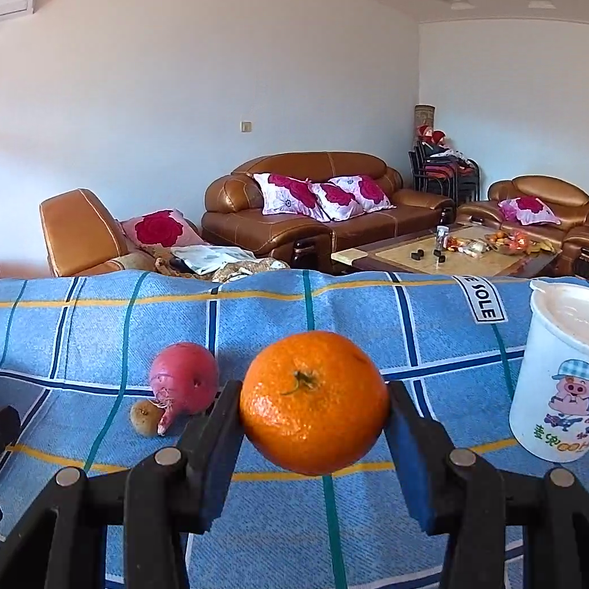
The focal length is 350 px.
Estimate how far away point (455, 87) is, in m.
3.452
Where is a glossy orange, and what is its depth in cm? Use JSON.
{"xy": [313, 404], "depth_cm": 9.3}
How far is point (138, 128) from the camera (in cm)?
202.5
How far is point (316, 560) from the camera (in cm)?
13.5
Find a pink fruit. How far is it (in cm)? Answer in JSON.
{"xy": [183, 370], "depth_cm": 21.6}
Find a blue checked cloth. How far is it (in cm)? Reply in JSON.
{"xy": [24, 355], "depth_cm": 25.3}
